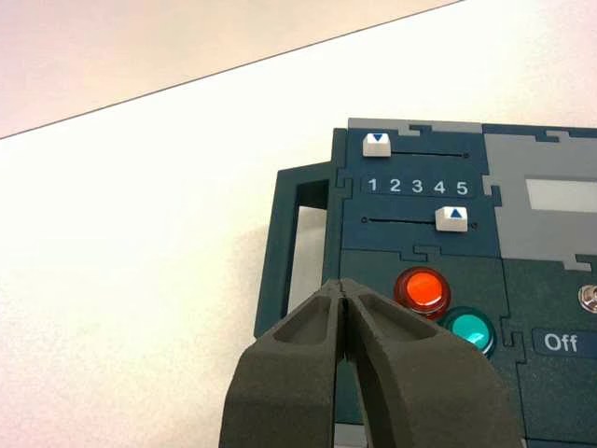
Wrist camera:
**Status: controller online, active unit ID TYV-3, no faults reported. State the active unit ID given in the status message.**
The active unit ID is TYV-3.

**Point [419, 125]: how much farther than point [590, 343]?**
0.080 m

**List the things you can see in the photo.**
A dark panel with a side handle, two sliders, a row of numbers, two push buttons, a small grey screen, a metal part and an "Off" label sits on a pale surface, with black gripper fingers in front.

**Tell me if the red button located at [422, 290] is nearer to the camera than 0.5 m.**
Yes

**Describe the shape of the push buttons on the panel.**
Round

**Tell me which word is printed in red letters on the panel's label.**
The word "Off" is white, not red.

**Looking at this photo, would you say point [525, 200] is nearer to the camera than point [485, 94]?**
Yes

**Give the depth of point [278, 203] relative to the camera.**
0.274 m

